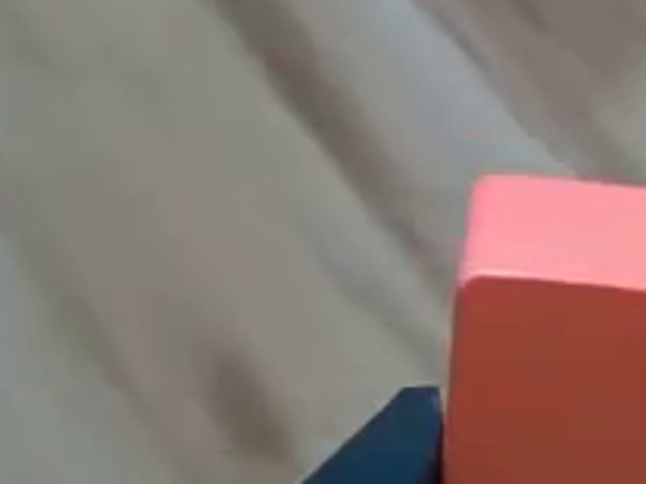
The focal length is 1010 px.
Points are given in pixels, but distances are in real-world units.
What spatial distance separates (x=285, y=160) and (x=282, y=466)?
80 mm

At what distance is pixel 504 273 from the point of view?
0.270ft

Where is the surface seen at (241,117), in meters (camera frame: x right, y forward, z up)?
(-0.020, 0.272, 0.033)

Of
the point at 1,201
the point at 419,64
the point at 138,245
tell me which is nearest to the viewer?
the point at 419,64

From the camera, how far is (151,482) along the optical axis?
29.7 centimetres

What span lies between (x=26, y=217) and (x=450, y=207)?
0.459 ft

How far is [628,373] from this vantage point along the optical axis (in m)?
0.081

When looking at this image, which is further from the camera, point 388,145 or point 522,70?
point 388,145

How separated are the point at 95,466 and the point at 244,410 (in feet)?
0.191

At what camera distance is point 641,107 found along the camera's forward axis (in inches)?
8.42

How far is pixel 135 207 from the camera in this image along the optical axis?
294 millimetres

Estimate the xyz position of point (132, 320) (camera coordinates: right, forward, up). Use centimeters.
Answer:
(-5.2, 29.7, -2.2)

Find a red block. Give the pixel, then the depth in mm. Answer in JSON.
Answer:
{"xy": [622, 413], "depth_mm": 82}

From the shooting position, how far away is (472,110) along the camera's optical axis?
236 mm

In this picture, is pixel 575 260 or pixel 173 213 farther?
pixel 173 213

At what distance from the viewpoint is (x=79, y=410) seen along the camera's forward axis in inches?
12.21

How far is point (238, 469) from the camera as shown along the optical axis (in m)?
0.279

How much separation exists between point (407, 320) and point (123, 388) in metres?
0.095
